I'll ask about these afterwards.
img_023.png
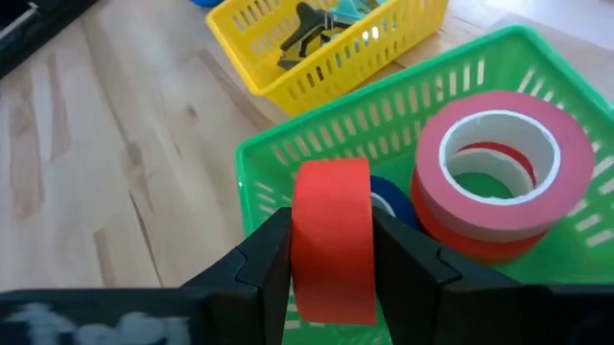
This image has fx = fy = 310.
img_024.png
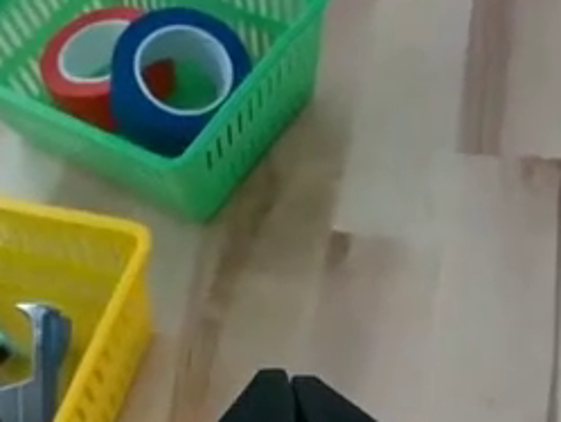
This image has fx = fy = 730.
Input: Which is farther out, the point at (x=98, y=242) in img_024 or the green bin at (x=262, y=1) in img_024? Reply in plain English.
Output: the green bin at (x=262, y=1) in img_024
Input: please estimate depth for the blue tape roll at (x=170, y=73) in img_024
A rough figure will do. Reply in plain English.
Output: That's 34cm.
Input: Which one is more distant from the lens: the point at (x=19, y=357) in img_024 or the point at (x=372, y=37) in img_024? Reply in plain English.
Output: the point at (x=372, y=37) in img_024
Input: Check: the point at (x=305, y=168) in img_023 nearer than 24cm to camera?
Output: yes
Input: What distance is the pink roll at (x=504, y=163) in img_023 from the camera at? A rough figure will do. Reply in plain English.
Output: Approximately 14cm.
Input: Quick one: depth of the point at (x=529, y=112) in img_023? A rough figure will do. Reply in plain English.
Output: Roughly 12cm from the viewpoint.
